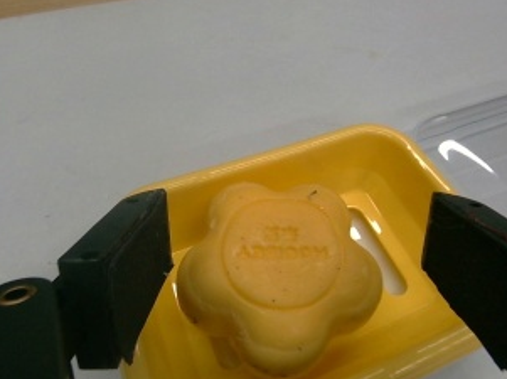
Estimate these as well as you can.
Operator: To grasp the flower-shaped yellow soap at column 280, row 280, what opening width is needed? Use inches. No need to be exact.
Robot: About 2 inches.
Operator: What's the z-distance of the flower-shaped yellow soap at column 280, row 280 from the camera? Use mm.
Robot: About 107 millimeters.
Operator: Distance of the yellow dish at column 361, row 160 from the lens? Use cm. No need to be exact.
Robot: About 16 centimeters.
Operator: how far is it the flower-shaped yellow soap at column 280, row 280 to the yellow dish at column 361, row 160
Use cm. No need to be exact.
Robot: About 8 centimeters.
